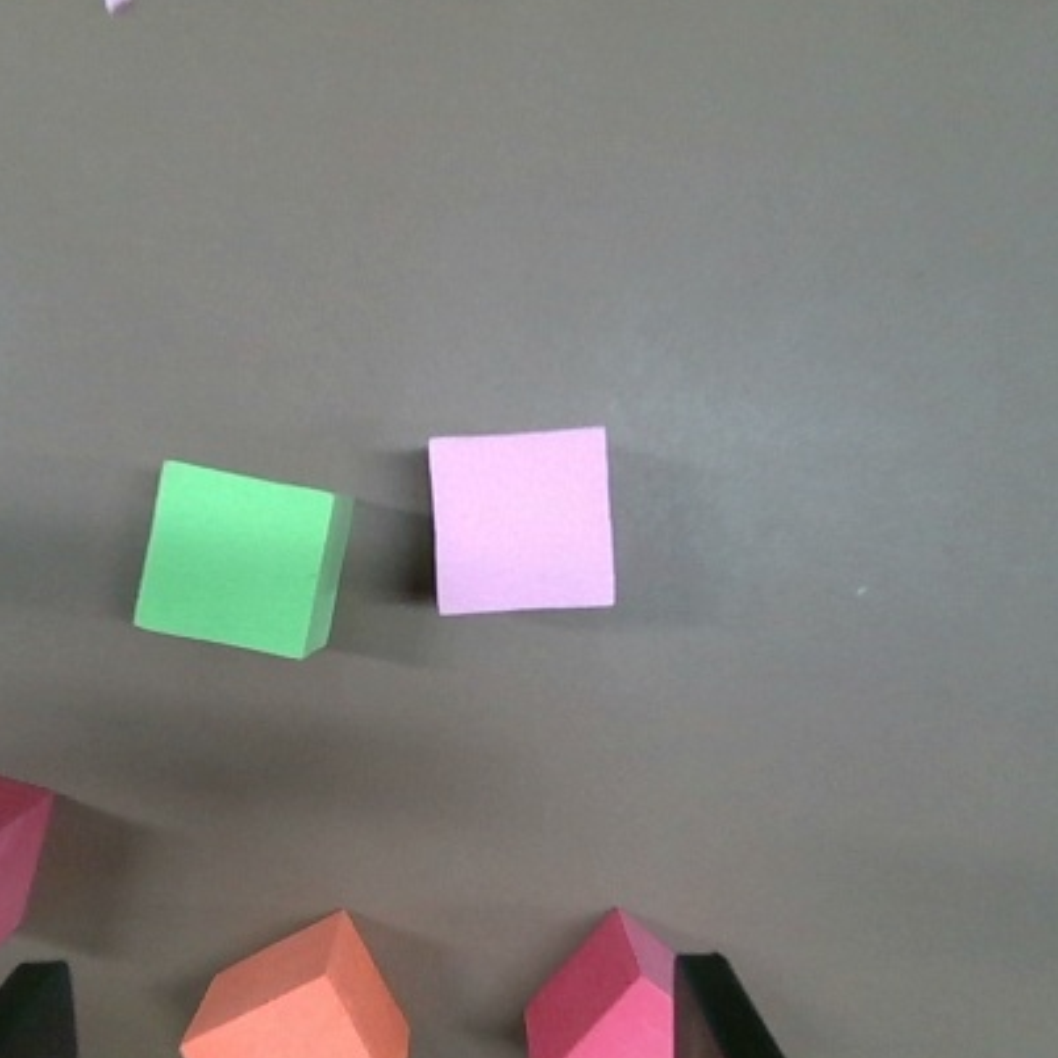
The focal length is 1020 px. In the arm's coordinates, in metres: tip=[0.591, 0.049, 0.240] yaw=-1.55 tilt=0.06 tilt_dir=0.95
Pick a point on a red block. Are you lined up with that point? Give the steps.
Red block: at (625, 1048)
Going straight down, the gripper lands at: (441, 698)
Error right in the picture ≈ 0.066 m
Error up in the picture ≈ -0.113 m
Picture right, in the arm's axes = (cos(yaw), sin(yaw)) = (cos(-1.55), sin(-1.55)) = (0.021, -1.000)
Picture up, in the arm's axes = (-sin(yaw), cos(yaw)) = (1.000, 0.021)
Move = error right × picture right + error up × picture up = 0.066 × (0.021, -1.000) + (-0.113) × (1.000, 0.021) = (-0.112, -0.068) m
Goal = tip + move = (0.591, 0.049) + (-0.112, -0.068) = (0.479, -0.019) m
Distance to move = √((-0.112)² + (-0.068)²) = 0.131 m
Lined up (within 0.02 m)? 0.131 ≥ 0.02, so no
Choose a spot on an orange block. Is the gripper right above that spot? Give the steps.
Orange block: at (298, 1043)
Going straight down, the gripper lands at: (441, 698)
Error right in the picture ≈ -0.050 m
Error up in the picture ≈ -0.114 m
Picture right, in the arm's axes = (cos(yaw), sin(yaw)) = (cos(-1.55), sin(-1.55)) = (0.021, -1.000)
Picture up, in the arm's axes = (-sin(yaw), cos(yaw)) = (1.000, 0.021)
Move = error right × picture right + error up × picture up = -0.050 × (0.021, -1.000) + (-0.114) × (1.000, 0.021) = (-0.115, 0.048) m
Goal = tip + move = (0.591, 0.049) + (-0.115, 0.048) = (0.476, 0.097) m
Distance to move = √((-0.115)² + 0.048²) = 0.125 m
Lined up (within 0.02 m)? 0.125 ≥ 0.02, so no
